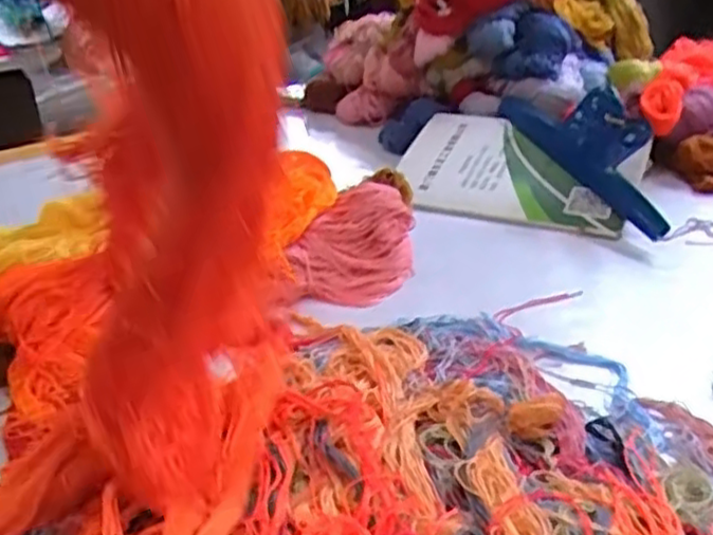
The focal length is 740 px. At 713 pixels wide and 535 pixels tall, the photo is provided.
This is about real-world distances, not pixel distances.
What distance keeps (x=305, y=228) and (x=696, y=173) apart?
55.4cm

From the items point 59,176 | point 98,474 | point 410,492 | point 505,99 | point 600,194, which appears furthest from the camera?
point 59,176

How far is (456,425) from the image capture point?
50.7 centimetres

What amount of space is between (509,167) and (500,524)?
62.9 centimetres

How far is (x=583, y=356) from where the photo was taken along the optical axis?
64.2cm

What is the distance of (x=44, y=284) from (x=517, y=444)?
0.411 m

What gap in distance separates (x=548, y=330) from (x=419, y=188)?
32.9cm

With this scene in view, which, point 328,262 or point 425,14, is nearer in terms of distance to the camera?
point 328,262

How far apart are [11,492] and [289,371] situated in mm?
214

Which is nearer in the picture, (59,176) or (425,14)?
(425,14)

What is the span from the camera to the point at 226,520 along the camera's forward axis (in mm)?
453

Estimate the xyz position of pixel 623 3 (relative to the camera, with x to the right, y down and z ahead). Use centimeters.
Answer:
(43.7, -43.2, 120.9)

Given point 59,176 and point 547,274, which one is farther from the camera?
point 59,176

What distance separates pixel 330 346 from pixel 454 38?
712 millimetres

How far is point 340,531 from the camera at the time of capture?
1.395 ft

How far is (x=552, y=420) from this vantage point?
531 millimetres

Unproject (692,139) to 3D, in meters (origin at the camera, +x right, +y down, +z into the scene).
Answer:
(0.457, -0.175, 1.006)

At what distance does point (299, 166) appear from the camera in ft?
2.790

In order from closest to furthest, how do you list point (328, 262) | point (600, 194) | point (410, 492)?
point (410, 492), point (328, 262), point (600, 194)

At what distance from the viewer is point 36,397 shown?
0.620m

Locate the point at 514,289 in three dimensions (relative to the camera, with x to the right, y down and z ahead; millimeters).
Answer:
(160, 22, 746)

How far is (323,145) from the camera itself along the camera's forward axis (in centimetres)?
135.0

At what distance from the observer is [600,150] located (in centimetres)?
91.3
